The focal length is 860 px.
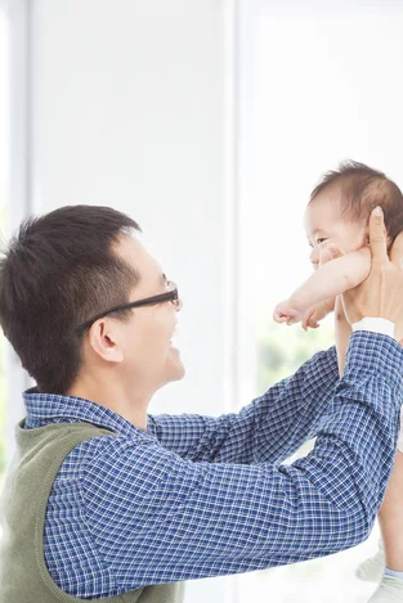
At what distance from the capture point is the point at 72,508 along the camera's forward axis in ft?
3.86

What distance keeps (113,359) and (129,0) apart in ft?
4.61

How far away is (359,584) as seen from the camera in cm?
256

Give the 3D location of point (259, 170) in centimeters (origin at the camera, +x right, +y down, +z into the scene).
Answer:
(17, -39, 258)

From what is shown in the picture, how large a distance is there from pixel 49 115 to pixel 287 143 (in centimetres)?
70

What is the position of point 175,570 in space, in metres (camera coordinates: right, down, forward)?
(-0.04, 0.37, 1.19)

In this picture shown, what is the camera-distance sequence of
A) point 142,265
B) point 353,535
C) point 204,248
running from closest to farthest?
1. point 353,535
2. point 142,265
3. point 204,248

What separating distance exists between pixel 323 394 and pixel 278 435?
0.12m

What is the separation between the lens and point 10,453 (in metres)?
2.56

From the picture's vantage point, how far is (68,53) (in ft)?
7.83

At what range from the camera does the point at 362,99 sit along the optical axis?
2.57 meters

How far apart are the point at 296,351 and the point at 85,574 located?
1.48m

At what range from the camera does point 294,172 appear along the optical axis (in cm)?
257

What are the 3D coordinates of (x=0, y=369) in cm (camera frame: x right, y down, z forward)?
(-62, 21, 263)

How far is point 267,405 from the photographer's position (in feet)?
5.16

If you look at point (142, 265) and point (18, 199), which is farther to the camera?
point (18, 199)

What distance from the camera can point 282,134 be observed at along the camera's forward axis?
257 cm

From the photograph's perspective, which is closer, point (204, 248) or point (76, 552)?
point (76, 552)

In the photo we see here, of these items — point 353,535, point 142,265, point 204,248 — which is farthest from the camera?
point 204,248

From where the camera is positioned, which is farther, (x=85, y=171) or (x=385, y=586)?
(x=85, y=171)

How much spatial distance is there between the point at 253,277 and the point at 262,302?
8 centimetres

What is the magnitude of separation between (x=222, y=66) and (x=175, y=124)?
20 centimetres

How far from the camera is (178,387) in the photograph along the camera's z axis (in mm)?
2372
